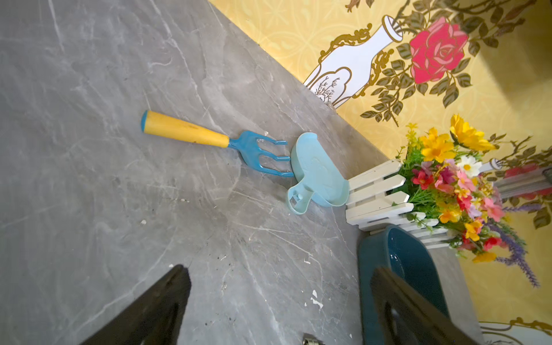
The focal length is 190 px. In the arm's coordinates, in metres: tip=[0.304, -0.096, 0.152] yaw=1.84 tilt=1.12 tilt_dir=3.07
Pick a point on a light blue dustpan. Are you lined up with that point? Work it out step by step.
Light blue dustpan: at (323, 186)
Spot straight below the gripper: (197, 284)
Offset right in the image ≈ 0.205 m
Offset up in the image ≈ 0.160 m
Image right, in the arm's axes = (cos(yaw), sin(yaw)) = (cos(1.84), sin(1.84)) = (-0.266, 0.964)
Image up, in the arm's axes = (-sin(yaw), cos(yaw)) = (-0.964, -0.266)
Move = offset right × image right + offset up × image up = 0.205 × (-0.266, 0.964) + 0.160 × (-0.964, -0.266) = (-0.209, 0.155) m
Goal = tip + move = (0.304, -0.096) + (-0.209, 0.155) = (0.095, 0.059) m
Distance to move = √((-0.209)² + 0.155²) = 0.260 m
Lined up (within 0.02 m)? 0.260 ≥ 0.02, so no
